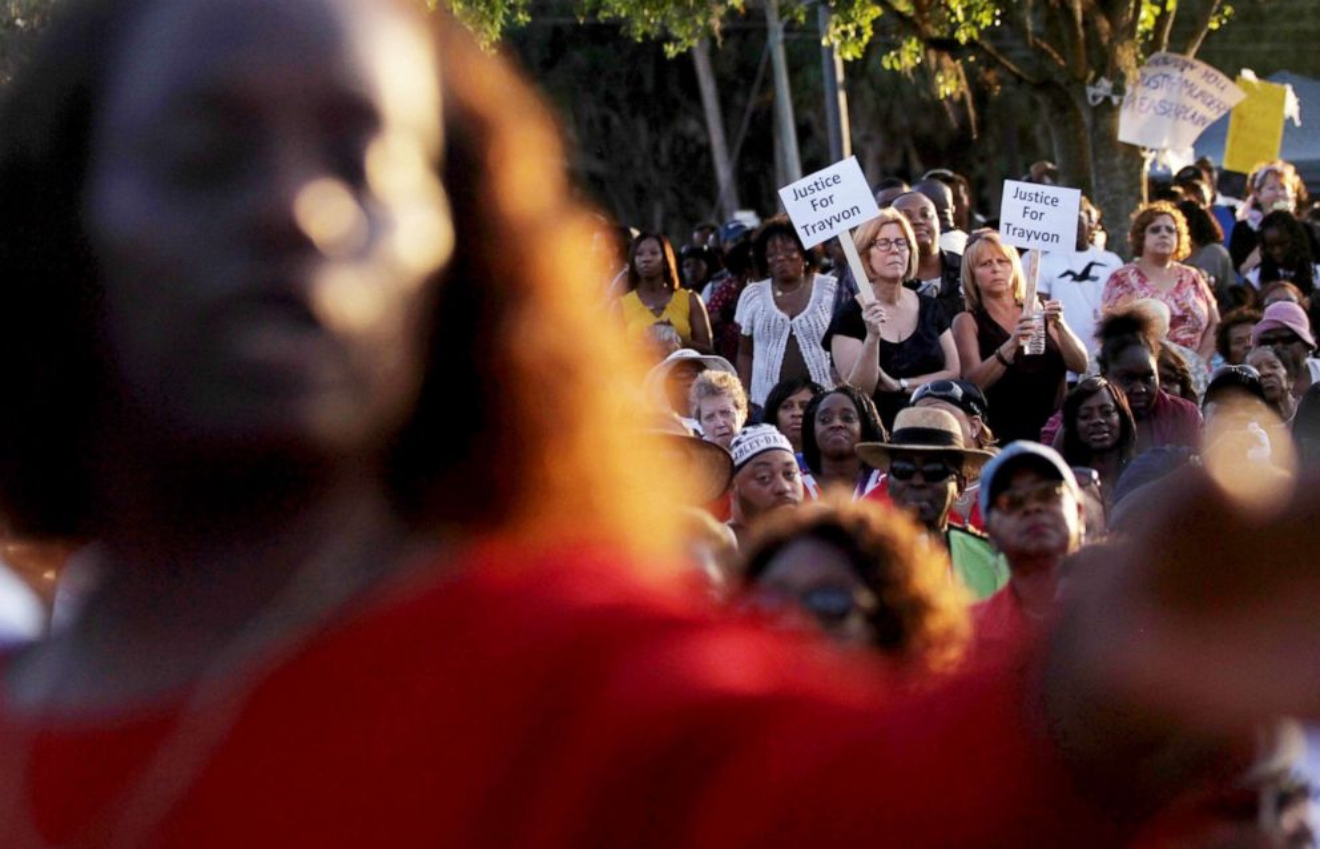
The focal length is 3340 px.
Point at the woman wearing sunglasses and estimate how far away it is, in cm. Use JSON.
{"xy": [860, 583], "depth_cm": 513.0}
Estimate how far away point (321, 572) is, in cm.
386.5
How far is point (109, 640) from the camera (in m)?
3.952
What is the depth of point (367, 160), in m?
3.856
